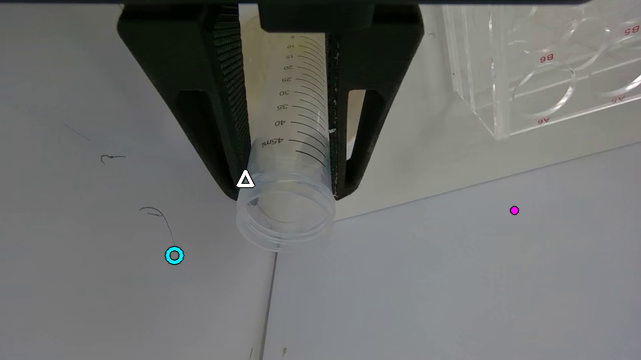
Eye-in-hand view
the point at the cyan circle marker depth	19.4 cm
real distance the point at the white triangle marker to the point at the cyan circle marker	10.9 cm
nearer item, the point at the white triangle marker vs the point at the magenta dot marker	The point at the white triangle marker
